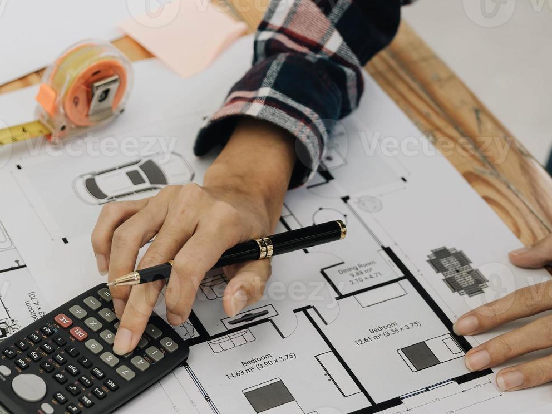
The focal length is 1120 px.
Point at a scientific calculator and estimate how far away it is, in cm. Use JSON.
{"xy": [37, 389], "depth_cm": 60.8}
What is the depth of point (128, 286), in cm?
64.4
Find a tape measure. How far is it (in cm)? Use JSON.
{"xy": [56, 108], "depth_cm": 74.2}
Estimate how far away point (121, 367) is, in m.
0.627
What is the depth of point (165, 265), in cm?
64.4
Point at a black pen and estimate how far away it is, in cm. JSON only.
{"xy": [247, 250], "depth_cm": 66.2}
